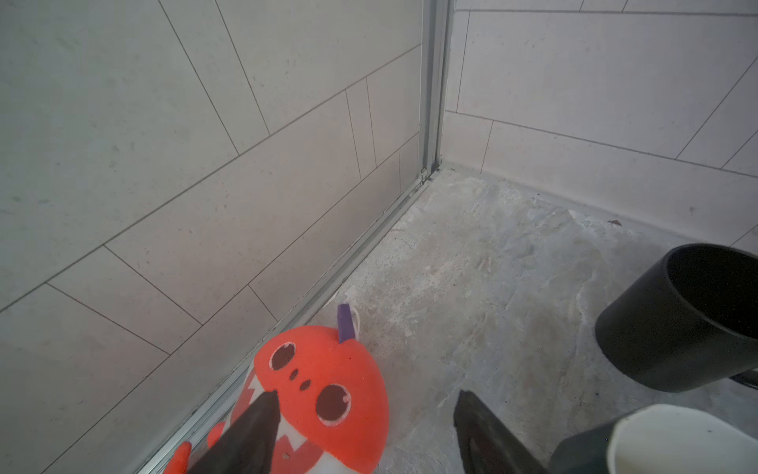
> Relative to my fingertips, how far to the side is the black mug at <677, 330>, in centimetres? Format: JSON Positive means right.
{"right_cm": 22.8}
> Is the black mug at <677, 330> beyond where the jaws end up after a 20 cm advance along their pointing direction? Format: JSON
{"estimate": false}
